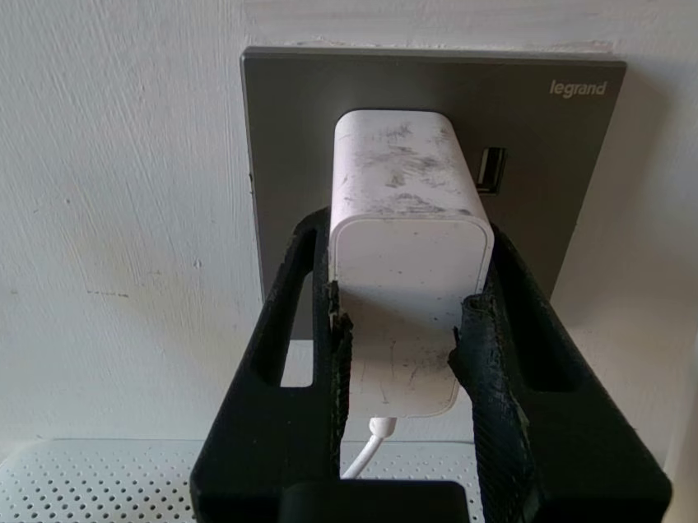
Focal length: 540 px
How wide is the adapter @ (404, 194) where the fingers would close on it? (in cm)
Something like 2.9 centimeters.
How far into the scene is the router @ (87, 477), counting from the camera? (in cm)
20.2 centimeters from the camera.
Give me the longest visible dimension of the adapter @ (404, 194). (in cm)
It measures roughly 7.0 centimeters.
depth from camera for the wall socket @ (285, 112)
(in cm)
Close to 12.8 centimeters.
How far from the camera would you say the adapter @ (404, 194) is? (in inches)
Around 3.9 inches.
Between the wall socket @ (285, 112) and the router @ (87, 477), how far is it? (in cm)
roughly 16.4 centimeters
